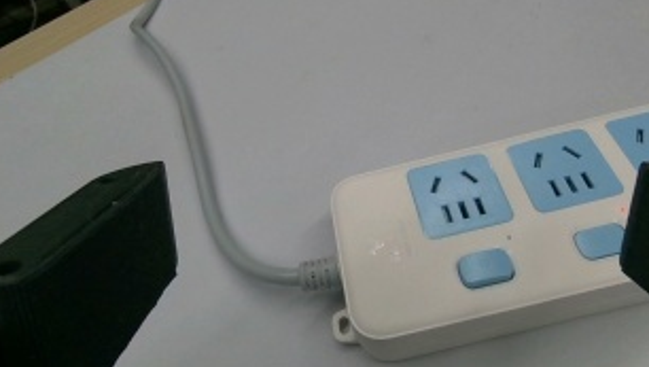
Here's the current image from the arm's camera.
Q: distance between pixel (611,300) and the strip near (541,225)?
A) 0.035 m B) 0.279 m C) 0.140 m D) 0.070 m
A)
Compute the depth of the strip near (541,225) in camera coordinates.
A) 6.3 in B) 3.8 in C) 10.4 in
A)
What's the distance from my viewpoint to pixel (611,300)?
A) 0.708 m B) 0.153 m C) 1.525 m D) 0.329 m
B)
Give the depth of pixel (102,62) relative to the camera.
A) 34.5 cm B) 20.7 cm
A)
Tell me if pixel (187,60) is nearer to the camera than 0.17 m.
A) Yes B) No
B)
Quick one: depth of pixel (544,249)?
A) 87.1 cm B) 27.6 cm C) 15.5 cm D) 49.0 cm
C)
